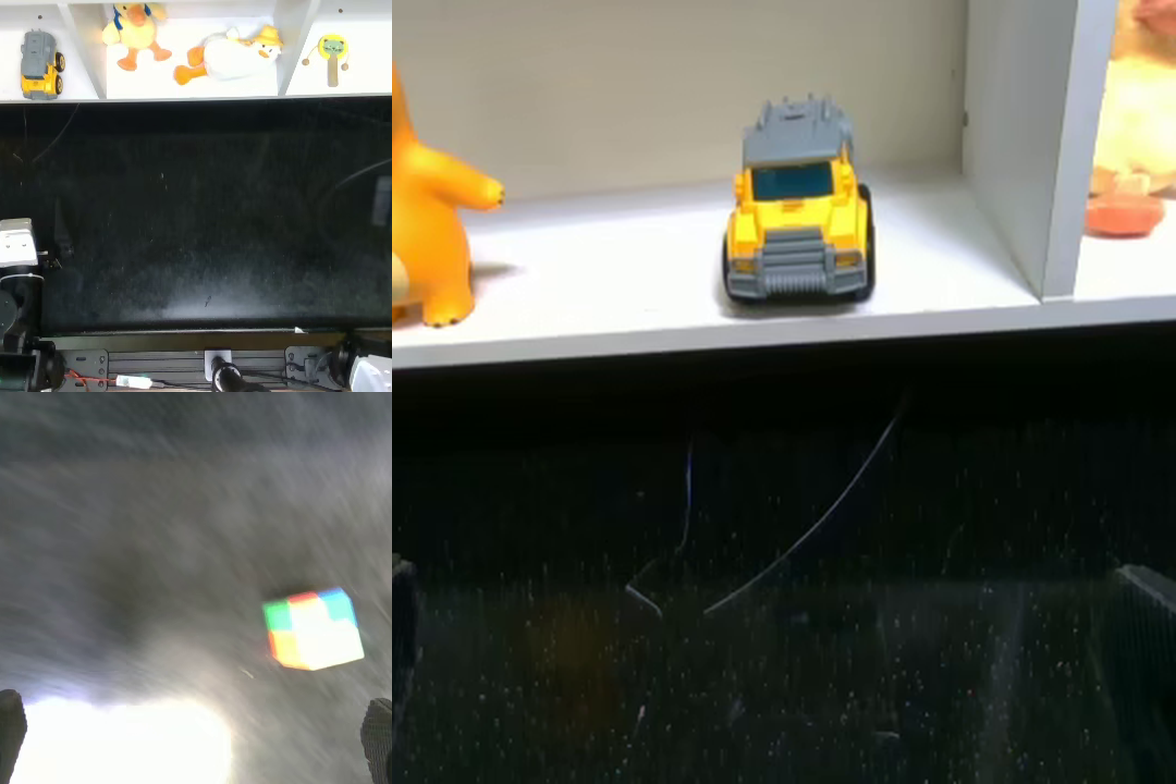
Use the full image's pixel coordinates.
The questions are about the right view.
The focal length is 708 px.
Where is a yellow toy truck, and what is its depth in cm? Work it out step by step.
Location: (796, 201)
Edge pixels: (734, 202), (867, 196)
Size in the image = √((867 - 734)² + (202 - 196)²) = 133 px
True size ≈ 5.4 cm
Distance from the camera = focal length × true size / size in the image = 708 × 5.4 / 133 = 28.7 cm
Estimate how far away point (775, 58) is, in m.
0.413
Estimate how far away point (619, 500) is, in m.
0.360
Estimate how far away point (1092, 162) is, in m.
0.256
